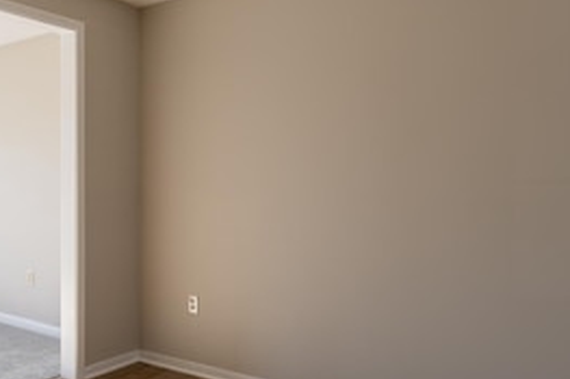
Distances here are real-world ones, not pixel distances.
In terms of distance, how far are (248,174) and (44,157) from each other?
211 cm

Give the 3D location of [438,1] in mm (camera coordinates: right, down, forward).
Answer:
(703, -881, 2703)

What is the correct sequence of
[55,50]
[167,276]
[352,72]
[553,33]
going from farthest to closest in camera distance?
[55,50] → [167,276] → [352,72] → [553,33]

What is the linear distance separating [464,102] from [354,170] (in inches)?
24.3

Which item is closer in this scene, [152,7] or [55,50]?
[152,7]

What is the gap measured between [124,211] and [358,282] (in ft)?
5.35

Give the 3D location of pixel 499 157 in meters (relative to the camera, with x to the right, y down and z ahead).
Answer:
(0.94, -0.14, 2.58)

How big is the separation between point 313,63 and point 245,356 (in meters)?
1.73

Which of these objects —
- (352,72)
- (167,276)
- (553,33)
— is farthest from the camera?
(167,276)

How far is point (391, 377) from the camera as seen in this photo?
9.29 feet

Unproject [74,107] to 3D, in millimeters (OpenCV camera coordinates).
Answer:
(-1287, -497, 3263)

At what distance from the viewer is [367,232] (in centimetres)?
289

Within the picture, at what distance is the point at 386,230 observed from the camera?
9.32ft

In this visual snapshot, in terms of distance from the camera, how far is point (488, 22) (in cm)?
260

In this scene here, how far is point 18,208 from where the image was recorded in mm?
4565

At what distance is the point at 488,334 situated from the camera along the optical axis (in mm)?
2603

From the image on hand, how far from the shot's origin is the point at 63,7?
3.16 metres

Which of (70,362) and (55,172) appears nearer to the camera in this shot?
(70,362)

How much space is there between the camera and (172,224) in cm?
356

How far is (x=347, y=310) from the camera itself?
116 inches

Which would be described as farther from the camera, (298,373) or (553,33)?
(298,373)

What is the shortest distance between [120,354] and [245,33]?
2.19 m

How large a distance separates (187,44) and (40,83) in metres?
1.69
